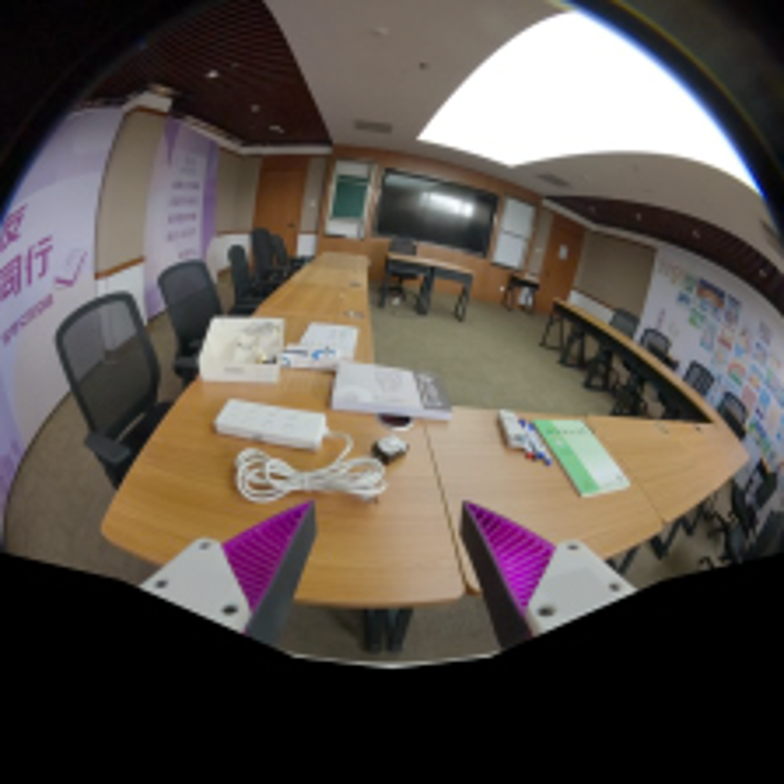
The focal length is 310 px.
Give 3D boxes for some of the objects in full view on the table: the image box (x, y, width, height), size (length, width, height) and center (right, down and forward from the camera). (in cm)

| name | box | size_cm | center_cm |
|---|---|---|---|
| coiled white cable | [234, 430, 154, 74] | [24.8, 10.0, 5.4] | [-13.7, 13.0, 47.4] |

